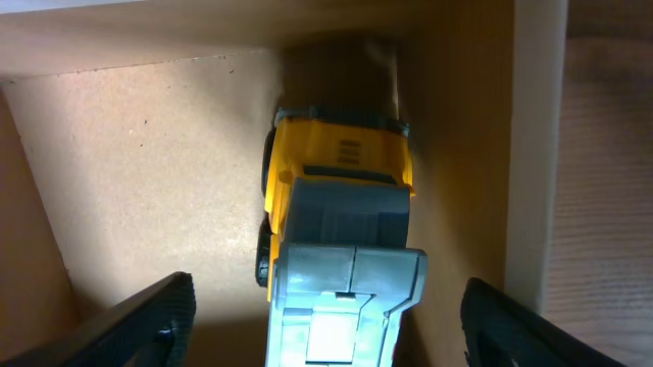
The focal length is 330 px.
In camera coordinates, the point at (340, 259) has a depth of 9.4cm.
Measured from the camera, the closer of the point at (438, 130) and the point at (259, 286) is the point at (438, 130).
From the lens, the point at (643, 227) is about 19.7cm away.
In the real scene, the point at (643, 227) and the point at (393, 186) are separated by 19.6cm, point to point.
